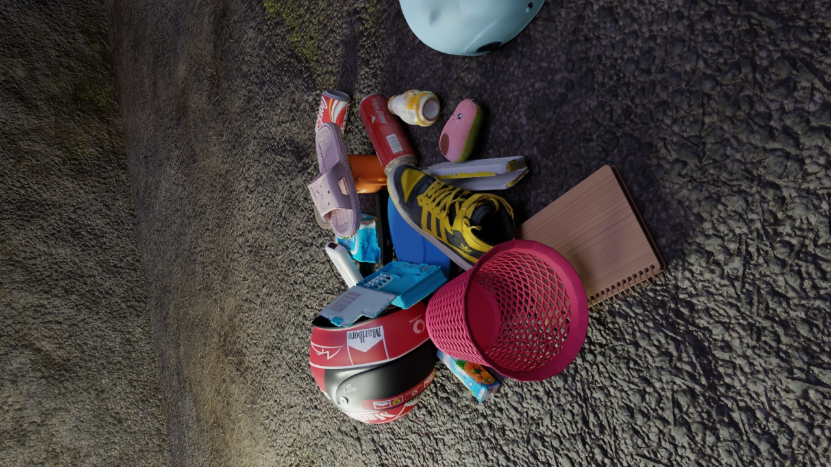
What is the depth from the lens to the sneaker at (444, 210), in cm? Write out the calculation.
Edge pixels: (396, 163), (497, 245)
Real size parallel to the image plane: about 20.4 cm
Size in pixels = sqrt((497 - 396)^2 + (245 - 163)^2) = 130 px
Focal length: about 600 px
Depth = focal length * real size / size in pixels = 600 * 20.4 / 130 = 94.2 cm
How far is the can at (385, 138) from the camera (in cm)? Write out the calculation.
Edge pixels: (368, 95), (399, 163)
Real size parallel to the image plane: about 14.5 cm
Size in pixels = sqrt((399 - 368)^2 + (163 - 95)^2) = 75 px
Depth = focal length * real size / size in pixels = 600 * 14.5 / 75 = 116.0 cm
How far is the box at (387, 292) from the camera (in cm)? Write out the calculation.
Edge pixels: (336, 326), (434, 264)
Real size parallel to the image plane: about 20.1 cm
Size in pixels = sqrt((434 - 336)^2 + (326 - 264)^2) = 116 px
Depth = focal length * real size / size in pixels = 600 * 20.1 / 116 = 104.0 cm
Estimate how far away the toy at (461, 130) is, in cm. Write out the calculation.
Edge pixels: (472, 100), (449, 161)
Real size parallel to the image plane: about 11.0 cm
Size in pixels = sqrt((472 - 449)^2 + (161 - 100)^2) = 65 px
Depth = focal length * real size / size in pixels = 600 * 11.0 / 65 = 101.5 cm
